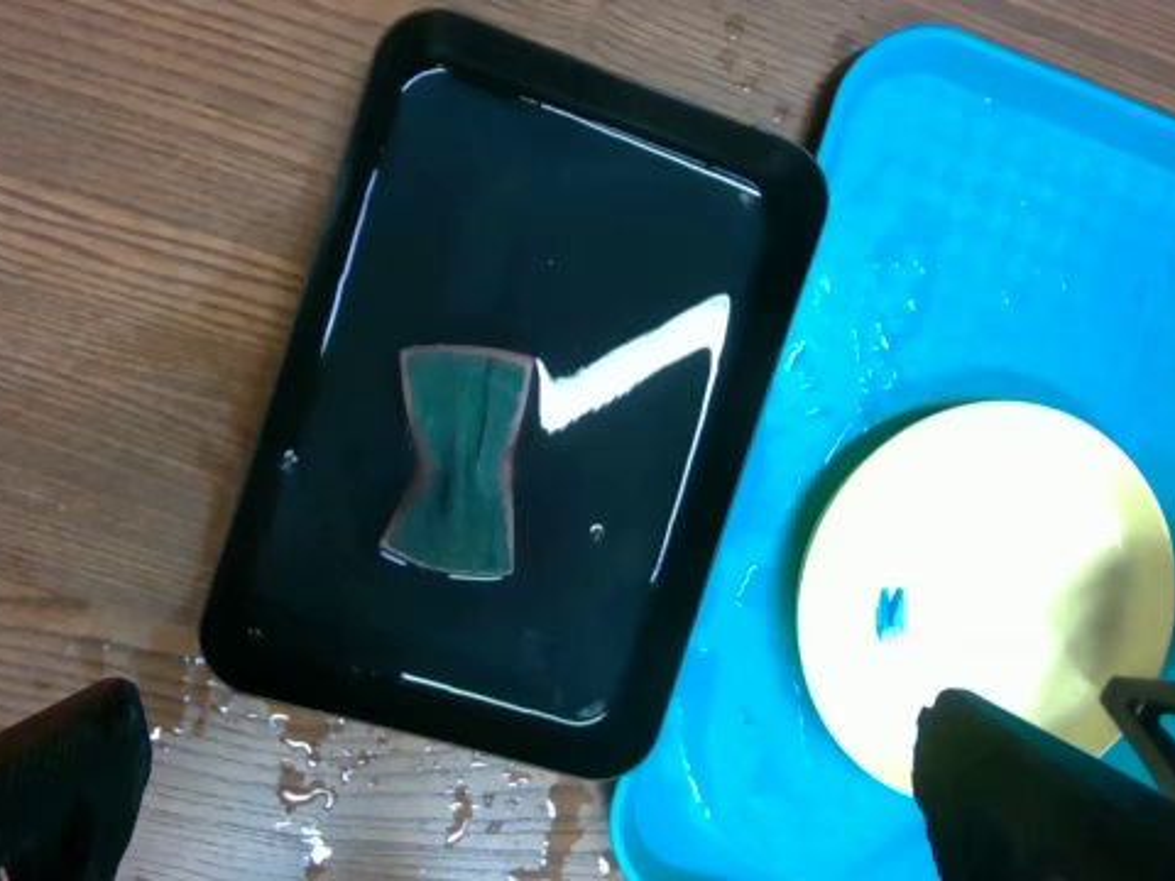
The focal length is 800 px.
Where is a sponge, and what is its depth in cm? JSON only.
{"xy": [461, 461], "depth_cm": 32.0}
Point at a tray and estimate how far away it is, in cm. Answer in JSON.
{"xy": [1022, 148], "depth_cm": 36.6}
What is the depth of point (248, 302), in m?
0.33
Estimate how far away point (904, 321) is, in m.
0.36
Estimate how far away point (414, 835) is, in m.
0.35
